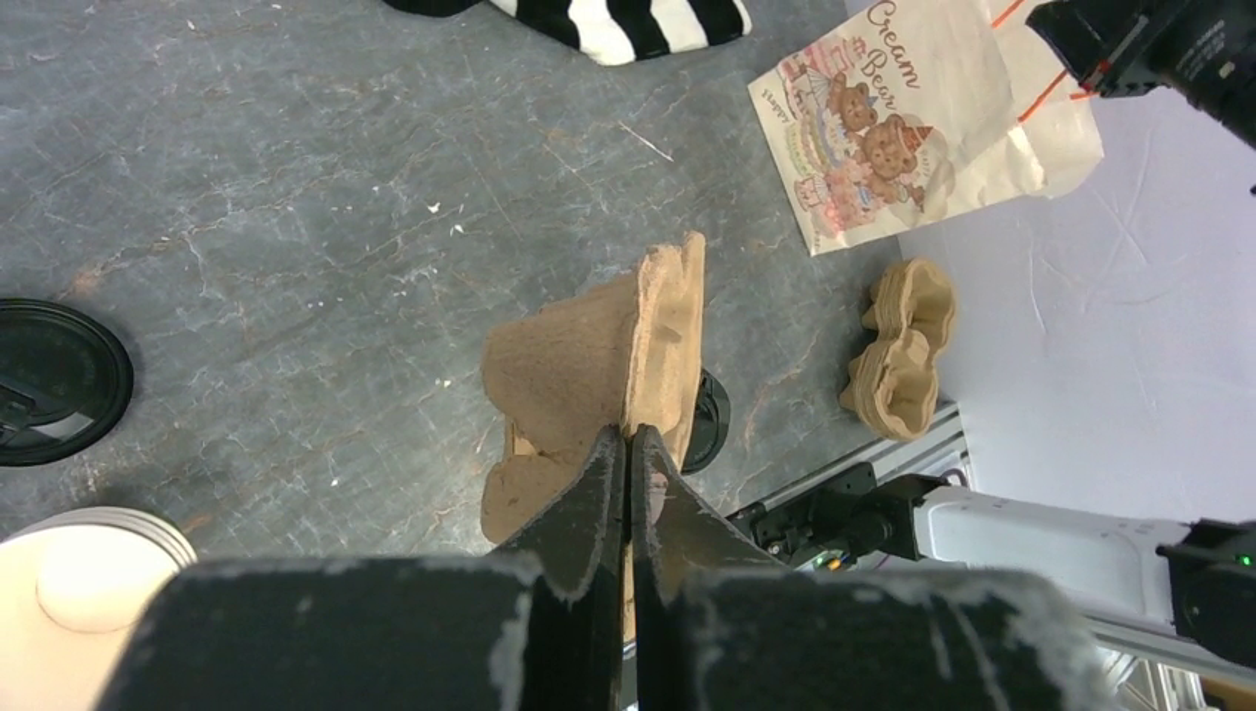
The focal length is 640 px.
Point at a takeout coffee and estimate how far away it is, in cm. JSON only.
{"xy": [711, 422], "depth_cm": 51.0}
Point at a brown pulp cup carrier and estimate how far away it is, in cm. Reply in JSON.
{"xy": [585, 371], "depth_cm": 15.2}
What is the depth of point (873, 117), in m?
0.62
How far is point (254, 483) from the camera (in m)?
0.44
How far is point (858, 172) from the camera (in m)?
0.66
